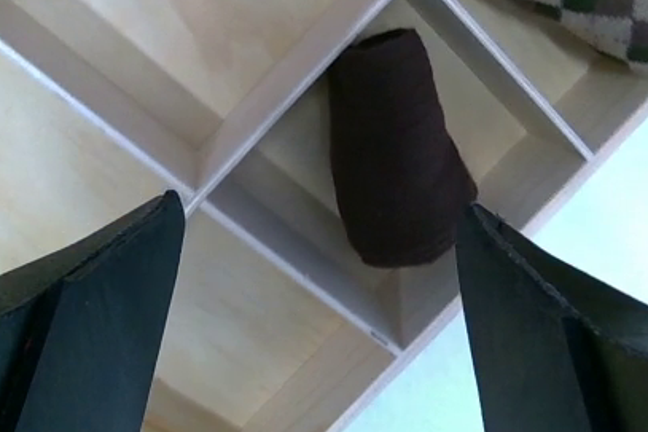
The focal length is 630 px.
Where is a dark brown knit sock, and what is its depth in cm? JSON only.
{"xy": [403, 184], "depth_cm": 22.6}
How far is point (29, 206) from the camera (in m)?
0.246
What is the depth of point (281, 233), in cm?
25.6
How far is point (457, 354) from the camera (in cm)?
32.0
